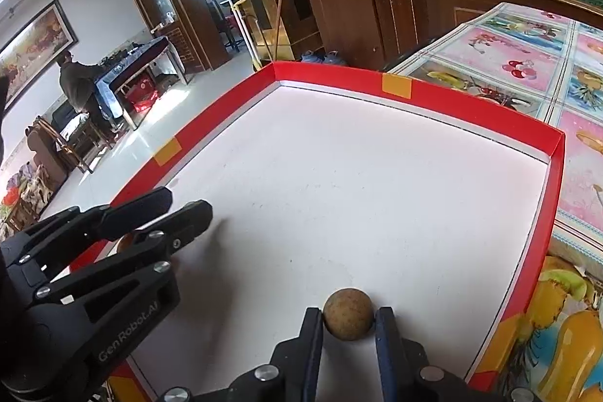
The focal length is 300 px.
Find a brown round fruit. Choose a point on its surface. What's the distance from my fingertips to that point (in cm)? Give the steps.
Where the fingertips would meet: at (349, 324), depth ≈ 12.9 cm
Brown round fruit: at (348, 313), depth ≈ 11.6 cm
Forward = object depth − fingertip depth = 11.6 − 12.9 = -1.3 cm
Right of the fingertips ≈ 0.0 cm
Down from the fingertips ≈ -0.9 cm
Total distance = √(forward² + right² + down²) = √((-1.3)² + 0.0² + (-0.9)²) = 1.6 cm
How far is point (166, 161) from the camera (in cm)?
20.8
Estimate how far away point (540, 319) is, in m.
0.120
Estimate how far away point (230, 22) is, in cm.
275.7
